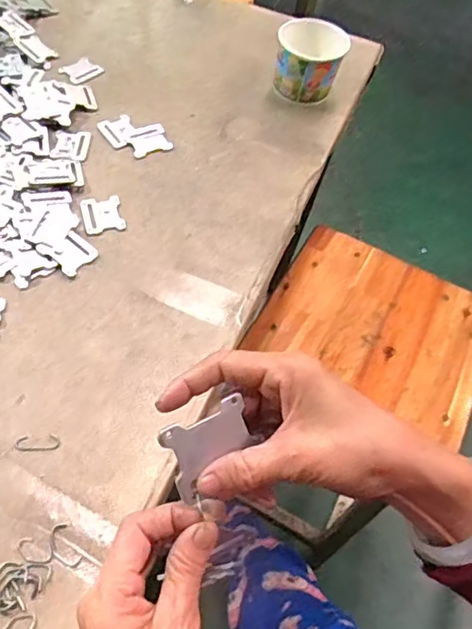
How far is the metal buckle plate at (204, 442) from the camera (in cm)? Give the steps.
Endpoints: (159, 444), (243, 401)
Physical span ≈ 5.0 cm
Span in pixels = √((243 − 159)² + (444 − 401)²) = 94 px
Focal length ≈ 530 px
Distance from the camera = focal length × physical span ÷ span in pixels = 530 × 5.0 ÷ 94 = 28.2 cm
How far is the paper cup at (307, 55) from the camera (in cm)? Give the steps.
Endpoints: (312, 17), (312, 103)
Physical span ≈ 11.6 cm
Span in pixels = 103 − 17 = 86 px
Distance from the camera = focal length × physical span ÷ span in pixels = 530 × 11.6 ÷ 86 = 71.5 cm
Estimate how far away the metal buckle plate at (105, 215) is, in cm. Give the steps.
Endpoints: (84, 228), (125, 220)
Physical span ≈ 4.7 cm
Span in pixels = √((125 − 84)² + (228 − 220)²) = 42 px
Distance from the camera = focal length × physical span ÷ span in pixels = 530 × 4.7 ÷ 42 = 59.3 cm
